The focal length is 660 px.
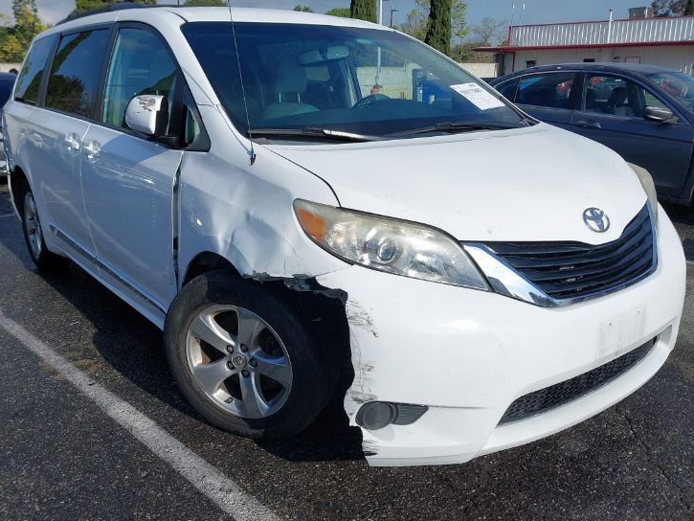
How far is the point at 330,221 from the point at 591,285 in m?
0.93

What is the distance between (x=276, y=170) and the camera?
2362 mm

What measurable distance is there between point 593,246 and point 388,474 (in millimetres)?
1157

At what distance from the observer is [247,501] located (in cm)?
240

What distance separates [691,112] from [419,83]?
4.52m

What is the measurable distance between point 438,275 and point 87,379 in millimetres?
2113

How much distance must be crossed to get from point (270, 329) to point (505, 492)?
107 centimetres

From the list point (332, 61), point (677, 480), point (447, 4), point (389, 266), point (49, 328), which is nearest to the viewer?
point (389, 266)

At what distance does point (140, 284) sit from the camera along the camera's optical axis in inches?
129

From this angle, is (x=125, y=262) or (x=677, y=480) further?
(x=125, y=262)

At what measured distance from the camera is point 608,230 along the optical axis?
2.43 meters

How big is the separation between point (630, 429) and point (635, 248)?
0.87 metres

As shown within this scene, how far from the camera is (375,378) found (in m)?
2.11

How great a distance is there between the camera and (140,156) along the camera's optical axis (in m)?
3.03

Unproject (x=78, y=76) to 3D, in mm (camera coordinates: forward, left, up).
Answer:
(3984, 1633, 1122)

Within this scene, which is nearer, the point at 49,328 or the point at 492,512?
the point at 492,512

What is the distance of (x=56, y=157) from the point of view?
397 cm

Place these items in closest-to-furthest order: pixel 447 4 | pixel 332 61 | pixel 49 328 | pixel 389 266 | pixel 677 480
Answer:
pixel 389 266 → pixel 677 480 → pixel 332 61 → pixel 49 328 → pixel 447 4

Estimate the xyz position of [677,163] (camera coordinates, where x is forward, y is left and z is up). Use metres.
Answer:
(6.74, -3.31, 0.97)

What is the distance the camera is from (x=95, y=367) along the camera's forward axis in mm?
3488

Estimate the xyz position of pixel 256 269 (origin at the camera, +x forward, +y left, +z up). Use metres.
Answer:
(2.32, 0.32, -0.03)

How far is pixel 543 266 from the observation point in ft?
7.31

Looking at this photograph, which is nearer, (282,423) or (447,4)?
(282,423)
